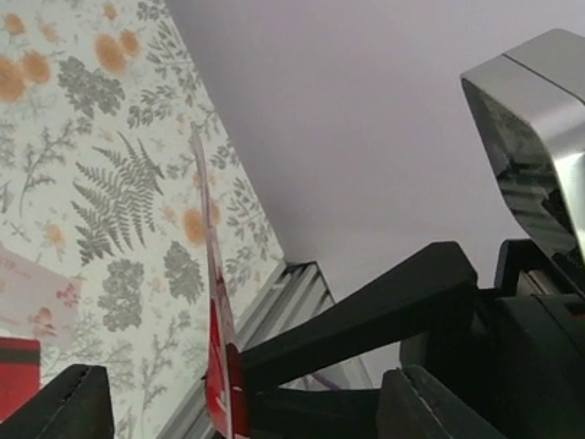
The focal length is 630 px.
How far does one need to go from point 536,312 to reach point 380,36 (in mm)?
609

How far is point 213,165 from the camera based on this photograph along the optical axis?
0.715m

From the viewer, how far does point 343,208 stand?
822 millimetres

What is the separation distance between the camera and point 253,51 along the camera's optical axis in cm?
76.8

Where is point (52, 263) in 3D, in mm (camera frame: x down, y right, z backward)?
(34, -185, -470)

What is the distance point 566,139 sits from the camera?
105 mm

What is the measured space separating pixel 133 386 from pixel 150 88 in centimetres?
30.5

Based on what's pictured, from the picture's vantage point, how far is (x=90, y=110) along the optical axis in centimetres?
55.1

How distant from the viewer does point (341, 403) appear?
0.620 feet

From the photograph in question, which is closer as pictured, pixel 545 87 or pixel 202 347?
pixel 545 87

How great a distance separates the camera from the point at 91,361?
1.584 ft

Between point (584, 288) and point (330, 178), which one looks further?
point (330, 178)

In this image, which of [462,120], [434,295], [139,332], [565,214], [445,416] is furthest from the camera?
[462,120]

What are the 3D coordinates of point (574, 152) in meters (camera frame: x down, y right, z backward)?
(-0.011, 0.045, -0.104)

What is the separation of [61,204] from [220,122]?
0.301 meters

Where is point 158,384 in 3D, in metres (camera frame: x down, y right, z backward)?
(0.142, -0.117, -0.542)

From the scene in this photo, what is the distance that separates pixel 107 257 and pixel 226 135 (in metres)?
0.283

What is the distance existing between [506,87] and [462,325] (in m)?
0.073

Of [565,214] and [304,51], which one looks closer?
[565,214]

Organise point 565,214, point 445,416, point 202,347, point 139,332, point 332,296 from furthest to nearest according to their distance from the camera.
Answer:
point 332,296 → point 202,347 → point 139,332 → point 565,214 → point 445,416

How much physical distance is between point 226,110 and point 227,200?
14.9 centimetres

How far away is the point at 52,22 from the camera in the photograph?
0.536 meters

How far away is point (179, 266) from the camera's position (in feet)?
2.010
